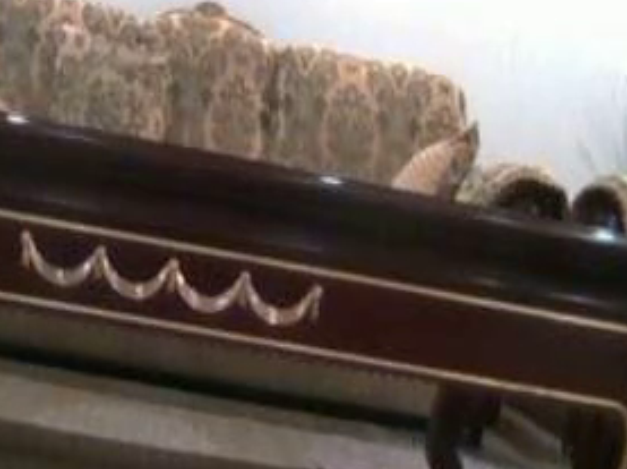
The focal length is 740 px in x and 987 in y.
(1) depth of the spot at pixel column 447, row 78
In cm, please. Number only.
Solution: 296
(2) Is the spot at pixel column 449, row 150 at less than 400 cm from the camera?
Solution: Yes.
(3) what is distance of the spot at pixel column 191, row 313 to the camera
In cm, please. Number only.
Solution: 108
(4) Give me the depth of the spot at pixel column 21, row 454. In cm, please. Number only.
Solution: 143
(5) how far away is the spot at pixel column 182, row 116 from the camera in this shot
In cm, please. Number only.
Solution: 274
